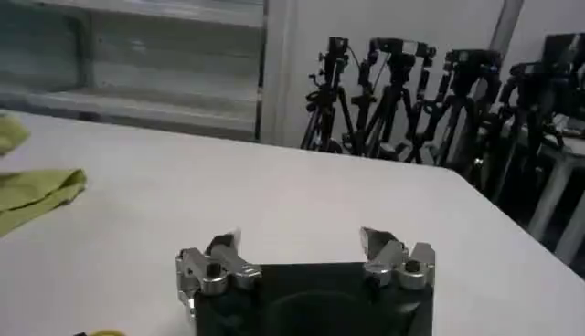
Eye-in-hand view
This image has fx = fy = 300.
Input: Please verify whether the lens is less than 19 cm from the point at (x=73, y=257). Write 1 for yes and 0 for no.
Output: 0
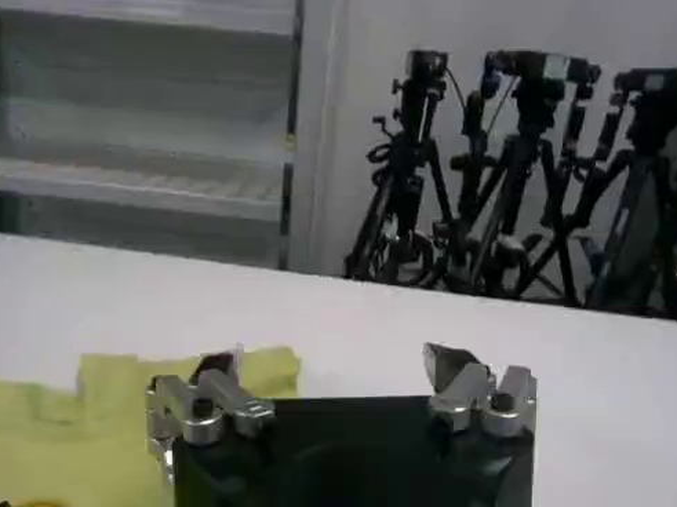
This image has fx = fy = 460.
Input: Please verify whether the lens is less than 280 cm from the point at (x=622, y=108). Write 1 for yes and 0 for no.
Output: 1
